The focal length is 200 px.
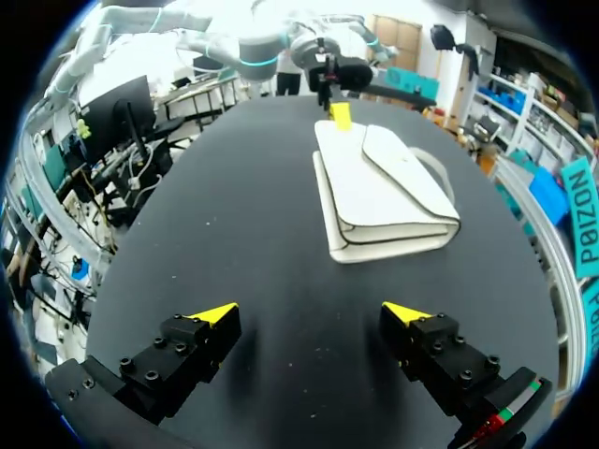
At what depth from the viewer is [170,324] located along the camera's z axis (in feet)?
0.208

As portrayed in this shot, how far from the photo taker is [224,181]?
0.256 m

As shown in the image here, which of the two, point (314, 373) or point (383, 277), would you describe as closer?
point (314, 373)

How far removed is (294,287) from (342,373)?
8.2 cm

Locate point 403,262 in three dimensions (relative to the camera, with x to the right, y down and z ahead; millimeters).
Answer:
(94, 29, 181)

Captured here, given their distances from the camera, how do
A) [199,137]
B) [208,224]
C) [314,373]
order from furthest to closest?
[199,137] > [208,224] > [314,373]

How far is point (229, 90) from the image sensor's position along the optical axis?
75.16 inches

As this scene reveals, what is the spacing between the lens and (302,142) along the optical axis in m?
0.330

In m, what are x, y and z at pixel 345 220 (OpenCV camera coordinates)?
(0.025, -0.009, 0.136)

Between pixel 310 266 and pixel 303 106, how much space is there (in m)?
0.509

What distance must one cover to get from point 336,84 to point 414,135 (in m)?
0.275

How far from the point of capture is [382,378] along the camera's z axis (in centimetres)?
11.5

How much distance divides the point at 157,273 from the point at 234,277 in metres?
0.093

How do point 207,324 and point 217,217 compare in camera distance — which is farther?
point 217,217

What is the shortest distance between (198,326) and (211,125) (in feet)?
1.707

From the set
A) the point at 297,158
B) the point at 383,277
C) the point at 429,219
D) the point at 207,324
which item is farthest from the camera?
the point at 297,158

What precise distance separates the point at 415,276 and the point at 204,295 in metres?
0.198

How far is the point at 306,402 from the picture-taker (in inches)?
4.10

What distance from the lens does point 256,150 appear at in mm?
313

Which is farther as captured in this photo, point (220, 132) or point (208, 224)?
point (220, 132)

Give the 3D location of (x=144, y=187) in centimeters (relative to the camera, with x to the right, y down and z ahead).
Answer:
(-99.2, -27.4, 86.5)

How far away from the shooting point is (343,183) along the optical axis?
0.164 m

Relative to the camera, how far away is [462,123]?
7.352 ft
